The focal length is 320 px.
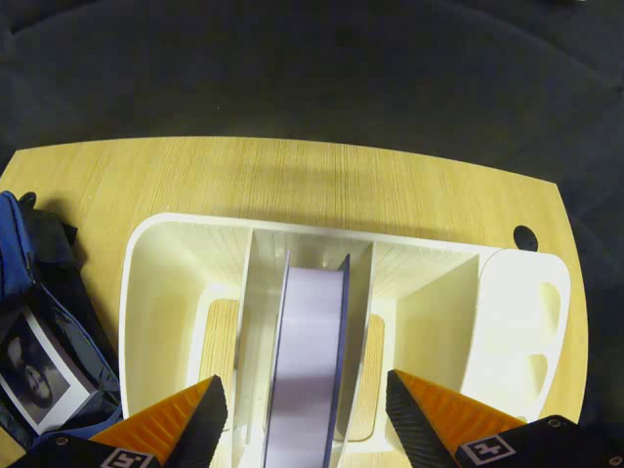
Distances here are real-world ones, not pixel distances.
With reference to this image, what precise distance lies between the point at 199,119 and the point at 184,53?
126 mm

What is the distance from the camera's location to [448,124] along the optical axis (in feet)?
1.269

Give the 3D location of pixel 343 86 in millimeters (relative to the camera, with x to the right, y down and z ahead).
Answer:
(38, -191, 328)

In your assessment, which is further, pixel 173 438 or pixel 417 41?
pixel 417 41

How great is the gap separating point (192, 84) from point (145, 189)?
0.170 meters

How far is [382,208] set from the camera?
1.341ft

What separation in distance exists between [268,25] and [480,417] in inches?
13.56

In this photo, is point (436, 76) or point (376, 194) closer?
point (436, 76)

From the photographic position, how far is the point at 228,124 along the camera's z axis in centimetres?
38.7

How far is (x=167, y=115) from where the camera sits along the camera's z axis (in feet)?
1.165

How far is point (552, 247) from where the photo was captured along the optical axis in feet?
1.329

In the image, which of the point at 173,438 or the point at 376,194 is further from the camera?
the point at 376,194

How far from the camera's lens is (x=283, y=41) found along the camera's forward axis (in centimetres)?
25.7

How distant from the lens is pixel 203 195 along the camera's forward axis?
15.04 inches

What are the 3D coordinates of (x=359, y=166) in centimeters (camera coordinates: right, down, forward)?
(6.6, -10.5, 42.6)

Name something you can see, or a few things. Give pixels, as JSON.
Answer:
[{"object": "bookshelf", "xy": [172, 280]}]

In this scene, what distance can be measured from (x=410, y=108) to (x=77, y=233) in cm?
48.8

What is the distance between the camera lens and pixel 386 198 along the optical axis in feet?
1.360
